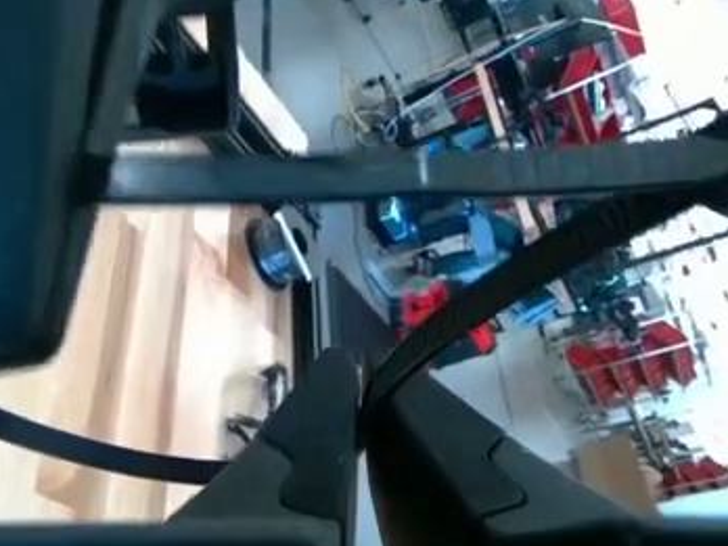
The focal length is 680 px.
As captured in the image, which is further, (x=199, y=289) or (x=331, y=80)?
(x=331, y=80)

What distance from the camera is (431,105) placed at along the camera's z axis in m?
4.039

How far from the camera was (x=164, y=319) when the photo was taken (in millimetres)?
417

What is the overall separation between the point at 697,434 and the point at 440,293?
186.2cm

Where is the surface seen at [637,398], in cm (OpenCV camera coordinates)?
(157.9, 73.4, 413.9)

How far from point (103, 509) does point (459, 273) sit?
10.583 ft

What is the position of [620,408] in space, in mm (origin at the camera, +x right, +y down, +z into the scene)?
(1497, 803, 4173)

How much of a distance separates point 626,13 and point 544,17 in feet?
1.525

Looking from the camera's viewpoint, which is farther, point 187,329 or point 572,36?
point 572,36

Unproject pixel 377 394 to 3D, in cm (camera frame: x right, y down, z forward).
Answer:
(0.1, 1.6, 9.0)

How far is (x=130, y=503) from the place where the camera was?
1.111ft

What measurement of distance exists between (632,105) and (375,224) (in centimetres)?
163.6

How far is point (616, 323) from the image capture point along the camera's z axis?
3.968 m

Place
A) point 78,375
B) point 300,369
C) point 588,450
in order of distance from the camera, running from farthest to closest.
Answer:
point 588,450 → point 300,369 → point 78,375

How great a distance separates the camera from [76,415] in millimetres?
324

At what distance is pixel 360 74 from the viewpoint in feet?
13.950

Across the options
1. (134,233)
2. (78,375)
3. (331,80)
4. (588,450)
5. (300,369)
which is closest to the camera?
(78,375)

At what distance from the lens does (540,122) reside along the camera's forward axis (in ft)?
12.829

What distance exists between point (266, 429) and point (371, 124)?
4.027 m

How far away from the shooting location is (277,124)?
698 millimetres

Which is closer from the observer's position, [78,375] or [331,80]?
[78,375]

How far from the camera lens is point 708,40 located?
159.72 inches

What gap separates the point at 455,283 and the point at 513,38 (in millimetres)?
1538
